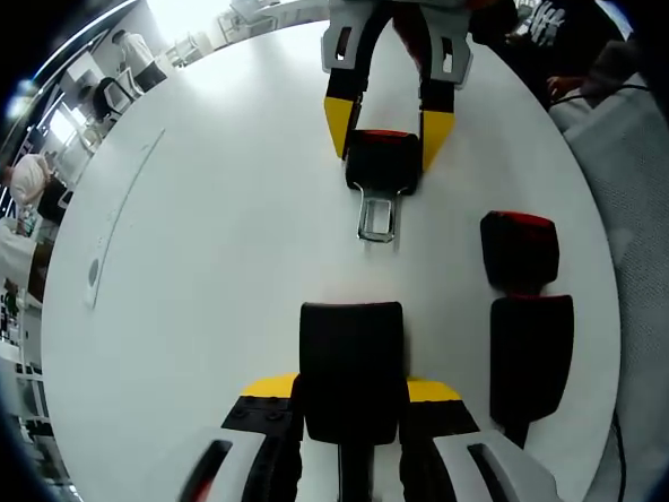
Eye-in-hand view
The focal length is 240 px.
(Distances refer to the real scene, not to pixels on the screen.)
pixel (307, 286) / pixel (470, 421) distance - 11.2 cm
pixel (155, 227) depth estimate - 18.9 cm
more distant: pixel (470, 421) or pixel (483, 374) - Pixel (483, 374)
